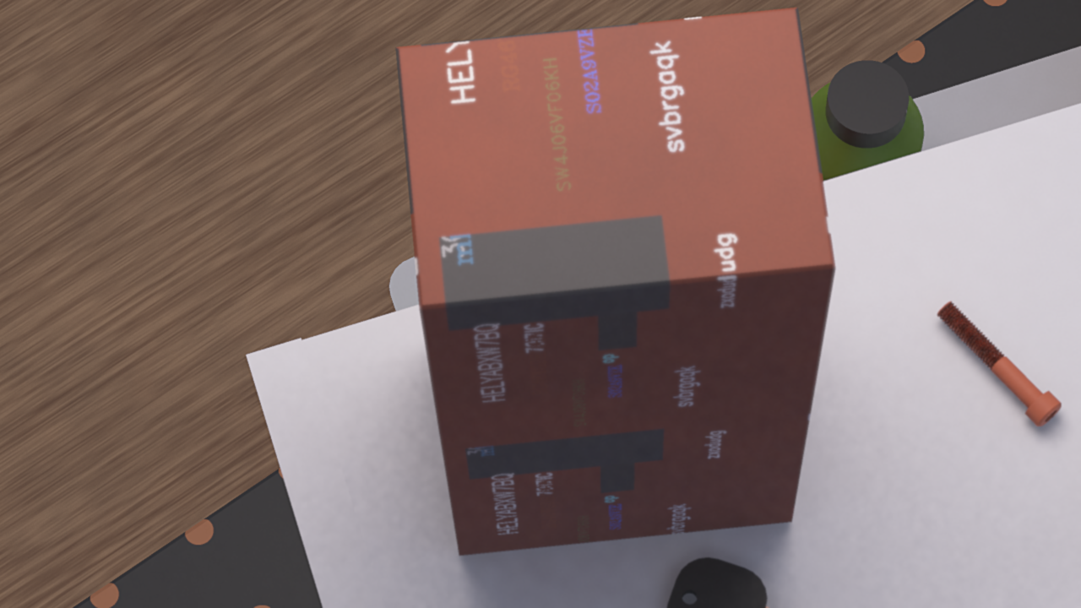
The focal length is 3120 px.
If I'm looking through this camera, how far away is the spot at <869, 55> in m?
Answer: 2.058 meters
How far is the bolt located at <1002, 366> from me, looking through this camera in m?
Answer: 0.862 meters
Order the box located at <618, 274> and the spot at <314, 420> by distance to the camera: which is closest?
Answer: the box located at <618, 274>
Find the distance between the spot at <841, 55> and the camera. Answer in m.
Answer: 2.059 meters
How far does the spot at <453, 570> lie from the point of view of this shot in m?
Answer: 0.852 meters
